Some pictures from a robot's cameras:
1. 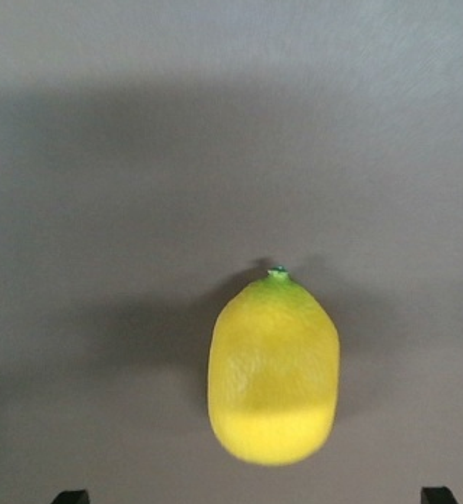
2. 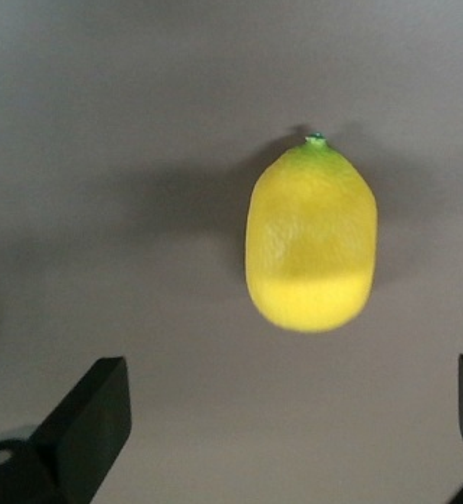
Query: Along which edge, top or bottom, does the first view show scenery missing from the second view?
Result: Top
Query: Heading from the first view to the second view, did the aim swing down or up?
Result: Down
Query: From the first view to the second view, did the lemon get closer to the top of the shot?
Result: Yes
